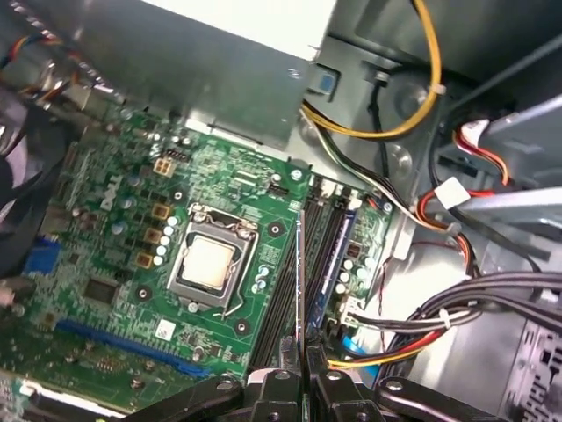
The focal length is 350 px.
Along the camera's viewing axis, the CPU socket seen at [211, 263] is 24.8 centimeters out.
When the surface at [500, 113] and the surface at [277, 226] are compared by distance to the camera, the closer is the surface at [500, 113].
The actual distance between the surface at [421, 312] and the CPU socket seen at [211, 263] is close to 14.4 centimeters.
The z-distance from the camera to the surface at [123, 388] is 19.5 centimeters.
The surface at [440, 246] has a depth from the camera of 27.9 centimeters.
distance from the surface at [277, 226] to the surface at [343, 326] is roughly 8.5 centimeters
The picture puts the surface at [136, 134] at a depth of 25.3 centimeters.
